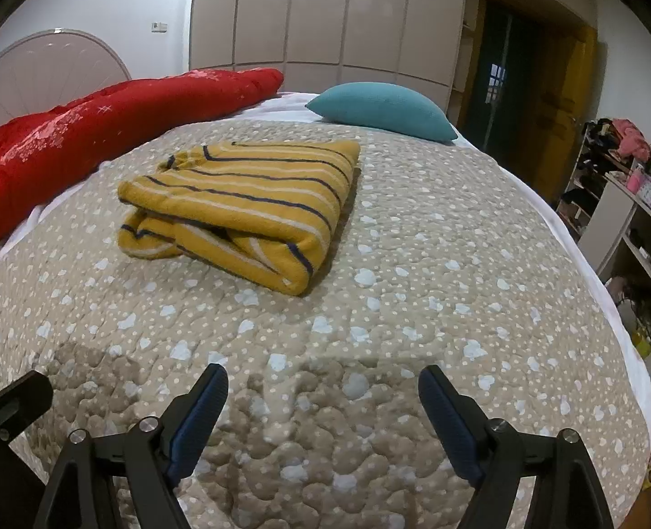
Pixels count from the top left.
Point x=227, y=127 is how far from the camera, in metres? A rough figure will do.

0.57 m

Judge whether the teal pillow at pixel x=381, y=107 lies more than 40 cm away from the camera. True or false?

True

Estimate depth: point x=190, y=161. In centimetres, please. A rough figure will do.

27 cm

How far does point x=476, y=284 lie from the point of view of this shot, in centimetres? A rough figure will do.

24 cm

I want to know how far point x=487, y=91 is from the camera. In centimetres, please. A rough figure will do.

225 cm

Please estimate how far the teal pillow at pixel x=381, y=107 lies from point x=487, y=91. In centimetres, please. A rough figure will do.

273 cm

